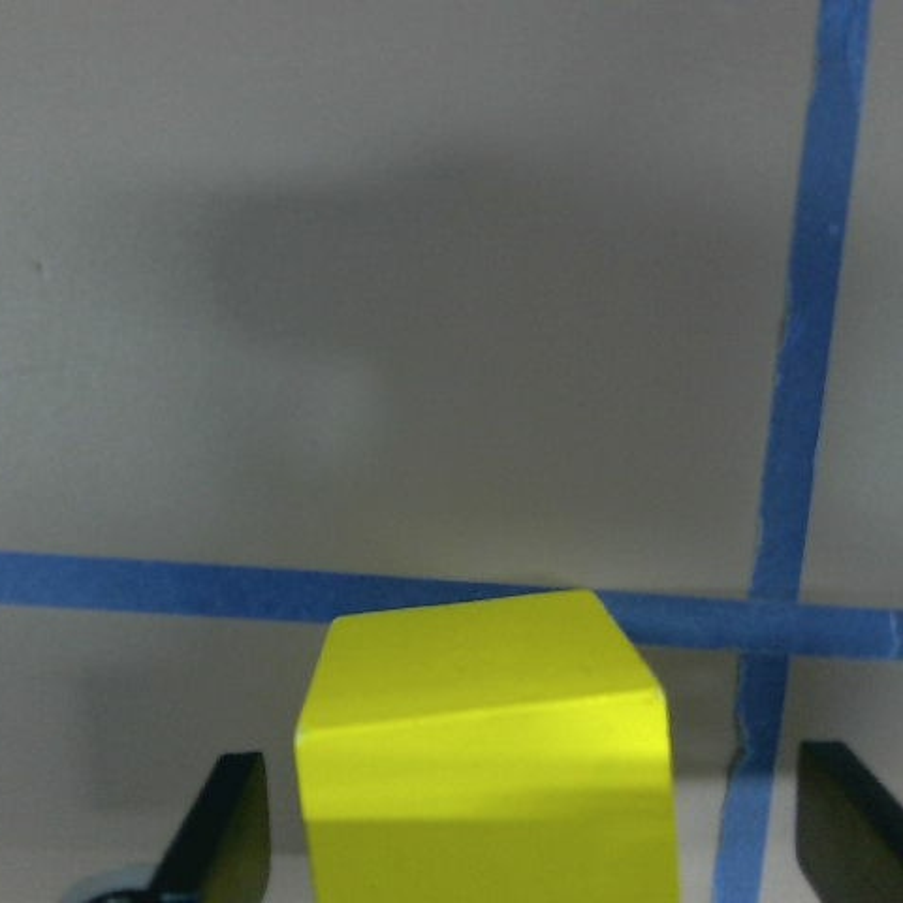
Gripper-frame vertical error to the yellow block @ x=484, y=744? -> up 2.5 centimeters
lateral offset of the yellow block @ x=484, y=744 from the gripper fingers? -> left 0.9 centimeters
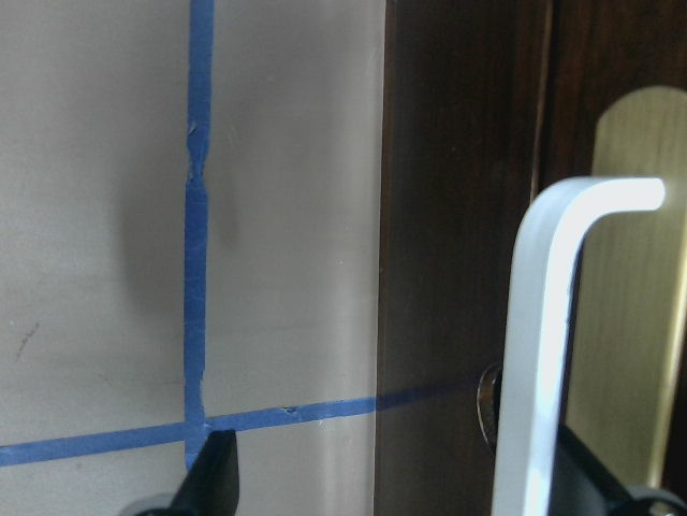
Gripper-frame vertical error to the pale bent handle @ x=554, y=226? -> up 7.0 centimeters
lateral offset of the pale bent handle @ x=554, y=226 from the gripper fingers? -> right 3.5 centimeters
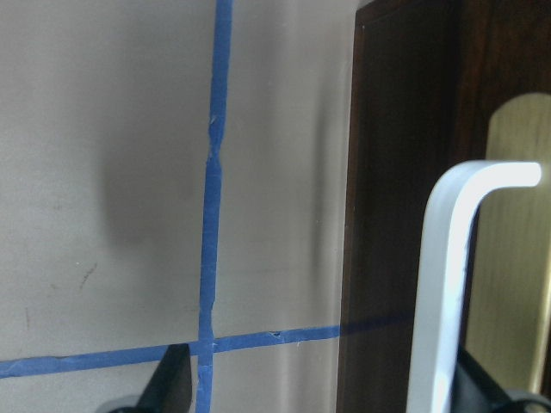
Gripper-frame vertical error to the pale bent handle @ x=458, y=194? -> up 6.5 centimeters
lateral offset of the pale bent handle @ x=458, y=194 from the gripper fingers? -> right 4.9 centimeters
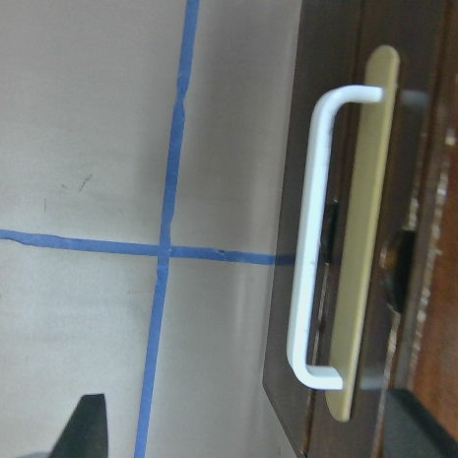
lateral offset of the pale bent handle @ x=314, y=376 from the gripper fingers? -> right 4.9 centimeters
